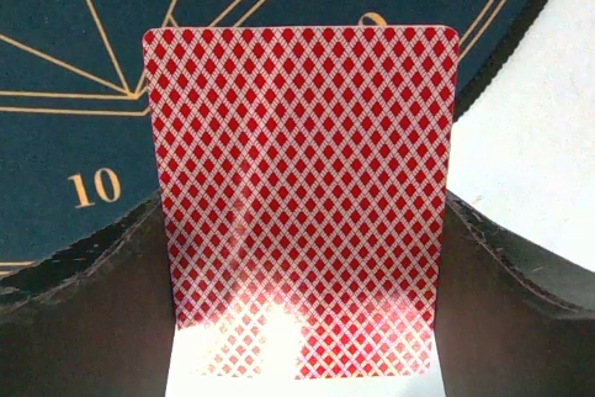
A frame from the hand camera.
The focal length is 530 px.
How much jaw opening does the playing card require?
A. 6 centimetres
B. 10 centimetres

A

